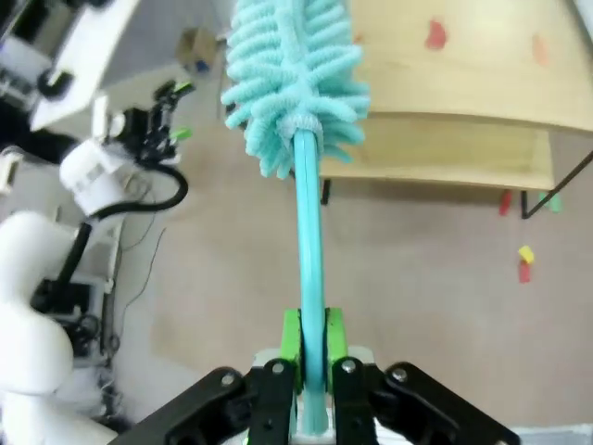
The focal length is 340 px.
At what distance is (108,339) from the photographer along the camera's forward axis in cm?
88.3

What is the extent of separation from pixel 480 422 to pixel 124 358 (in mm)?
984

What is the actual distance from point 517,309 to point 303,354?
528mm

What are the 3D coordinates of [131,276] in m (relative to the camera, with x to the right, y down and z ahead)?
(-0.438, 0.127, 0.883)

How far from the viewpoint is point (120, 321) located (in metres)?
0.879

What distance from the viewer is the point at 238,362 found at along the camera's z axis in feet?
2.258

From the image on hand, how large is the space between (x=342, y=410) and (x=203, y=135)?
2.787 ft

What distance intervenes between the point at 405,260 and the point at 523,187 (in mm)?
256

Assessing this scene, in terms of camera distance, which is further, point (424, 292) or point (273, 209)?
point (273, 209)

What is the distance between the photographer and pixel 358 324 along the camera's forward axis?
1.959ft

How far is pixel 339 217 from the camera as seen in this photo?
0.648m

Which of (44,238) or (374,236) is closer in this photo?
(44,238)

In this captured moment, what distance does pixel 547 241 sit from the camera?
1.538 feet

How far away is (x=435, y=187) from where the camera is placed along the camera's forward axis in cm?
57.9

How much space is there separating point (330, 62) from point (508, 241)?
525 mm

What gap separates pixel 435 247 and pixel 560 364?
33.1 cm

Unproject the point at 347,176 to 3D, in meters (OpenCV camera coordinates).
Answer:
(0.091, -0.082, 0.494)

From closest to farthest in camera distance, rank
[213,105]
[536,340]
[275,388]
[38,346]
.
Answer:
[275,388], [38,346], [536,340], [213,105]

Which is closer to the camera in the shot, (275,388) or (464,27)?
(275,388)

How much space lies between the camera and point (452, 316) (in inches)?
20.70

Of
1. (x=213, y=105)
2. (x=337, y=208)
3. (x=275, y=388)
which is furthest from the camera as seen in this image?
(x=213, y=105)

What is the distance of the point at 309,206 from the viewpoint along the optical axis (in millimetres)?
138

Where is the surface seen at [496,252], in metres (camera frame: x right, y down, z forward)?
(0.364, 0.036, 0.510)
